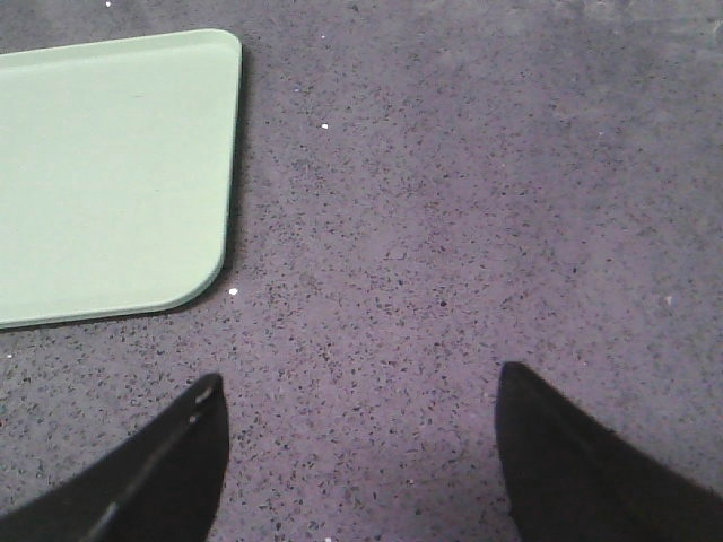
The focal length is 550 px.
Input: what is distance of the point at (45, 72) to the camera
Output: The depth is 0.458 m.
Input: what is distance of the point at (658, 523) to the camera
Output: The depth is 0.062 m.
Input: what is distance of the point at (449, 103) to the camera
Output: The depth is 0.392 m.
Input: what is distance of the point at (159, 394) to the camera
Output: The depth is 0.282 m.
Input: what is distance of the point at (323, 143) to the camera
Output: The depth is 0.380 m.
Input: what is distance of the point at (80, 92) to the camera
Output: The depth is 0.438 m.
